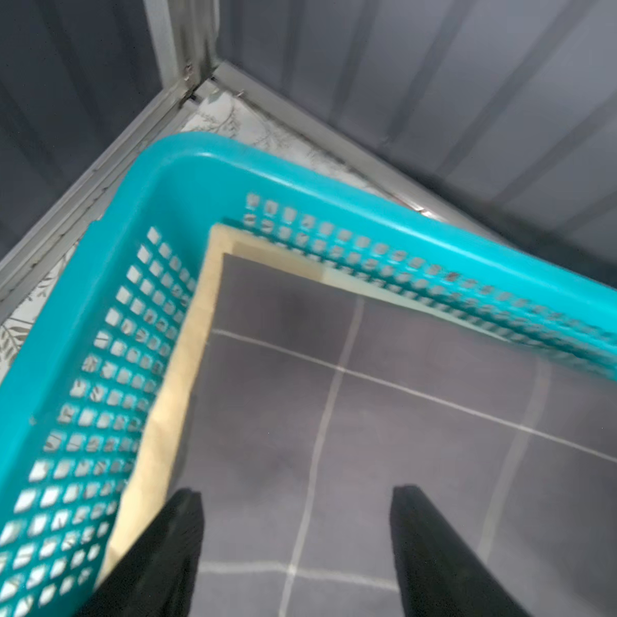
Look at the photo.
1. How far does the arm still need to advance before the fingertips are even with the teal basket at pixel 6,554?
about 1.5 centimeters
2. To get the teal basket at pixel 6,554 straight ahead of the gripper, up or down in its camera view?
down
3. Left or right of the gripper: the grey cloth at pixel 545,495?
right
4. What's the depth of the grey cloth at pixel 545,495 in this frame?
about 17.1 centimeters
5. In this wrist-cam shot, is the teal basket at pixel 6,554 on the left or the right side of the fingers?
left
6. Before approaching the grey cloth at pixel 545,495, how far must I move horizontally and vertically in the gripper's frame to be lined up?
right by 12.6 centimeters / down by 6.8 centimeters
